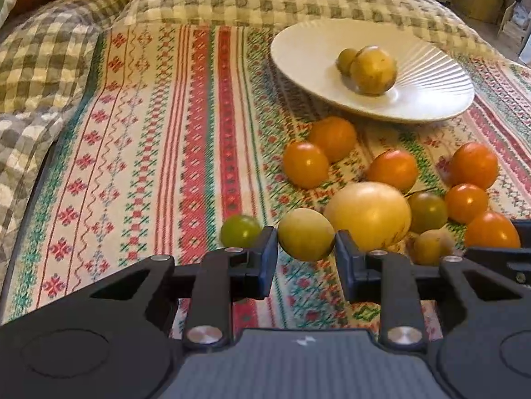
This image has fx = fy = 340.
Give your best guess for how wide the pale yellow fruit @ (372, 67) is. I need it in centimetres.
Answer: 4.8 centimetres
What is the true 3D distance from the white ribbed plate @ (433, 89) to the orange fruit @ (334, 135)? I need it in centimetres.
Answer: 15.4 centimetres
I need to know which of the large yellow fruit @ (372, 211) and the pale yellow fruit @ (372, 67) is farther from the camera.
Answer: the pale yellow fruit
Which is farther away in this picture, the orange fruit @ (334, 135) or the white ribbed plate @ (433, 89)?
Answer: the white ribbed plate
